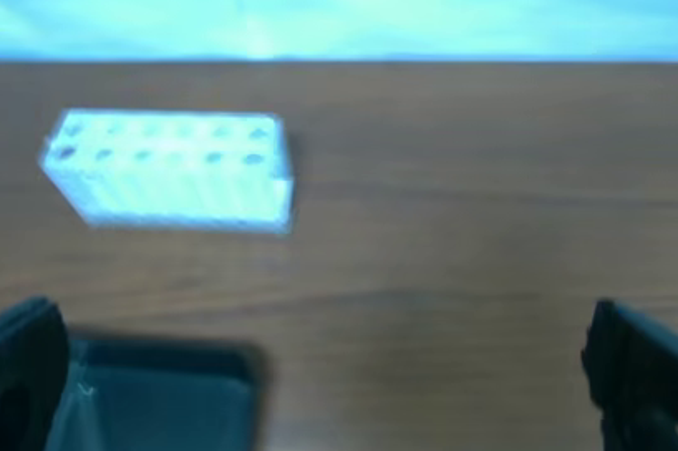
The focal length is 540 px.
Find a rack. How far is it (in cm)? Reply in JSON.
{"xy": [176, 169], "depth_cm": 42.0}
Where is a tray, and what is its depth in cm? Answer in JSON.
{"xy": [154, 393], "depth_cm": 38.9}
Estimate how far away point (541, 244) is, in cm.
44.6
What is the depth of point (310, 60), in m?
0.59
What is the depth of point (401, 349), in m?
0.40
